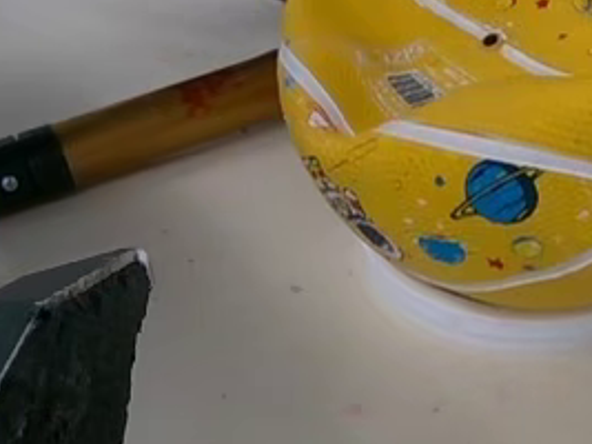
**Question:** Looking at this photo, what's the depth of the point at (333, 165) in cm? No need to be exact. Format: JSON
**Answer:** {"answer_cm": 25}

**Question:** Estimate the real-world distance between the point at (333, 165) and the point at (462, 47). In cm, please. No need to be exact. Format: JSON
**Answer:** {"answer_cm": 7}

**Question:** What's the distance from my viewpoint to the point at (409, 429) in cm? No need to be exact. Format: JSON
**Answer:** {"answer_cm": 26}

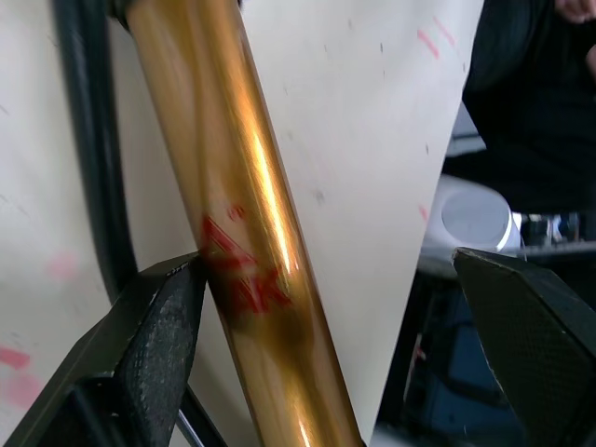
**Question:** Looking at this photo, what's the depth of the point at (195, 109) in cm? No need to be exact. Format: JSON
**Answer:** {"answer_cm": 9}

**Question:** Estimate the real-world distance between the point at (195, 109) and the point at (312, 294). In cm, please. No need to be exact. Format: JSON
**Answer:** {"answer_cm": 5}

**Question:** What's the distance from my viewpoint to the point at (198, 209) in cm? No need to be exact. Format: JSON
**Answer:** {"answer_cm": 9}

